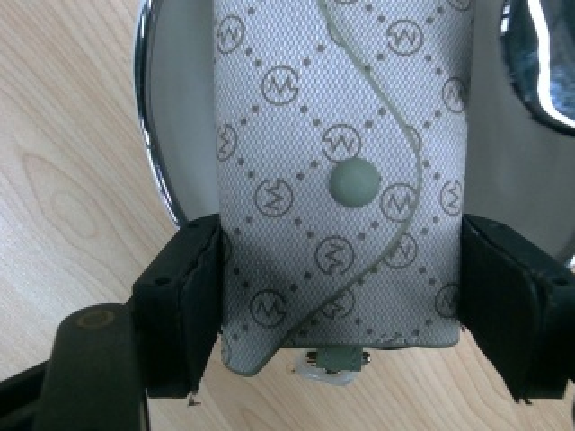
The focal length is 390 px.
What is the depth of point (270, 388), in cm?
21.3
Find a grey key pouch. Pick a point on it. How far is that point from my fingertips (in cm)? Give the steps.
Where the fingertips would meet: pixel (339, 238), depth ≈ 11.2 cm
Grey key pouch: pixel (342, 180), depth ≈ 7.5 cm
Forward = object depth - fingertip depth = 7.5 - 11.2 = -3.7 cm
Right of the fingertips ≈ -0.2 cm
Down from the fingertips ≈ -1.3 cm
Total distance = sqrt(forward^2 + right^2 + down^2) = sqrt((-3.7)^2 + (-0.2)^2 + (-1.3)^2) = 3.9 cm
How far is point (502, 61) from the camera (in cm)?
7.6
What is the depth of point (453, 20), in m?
0.08
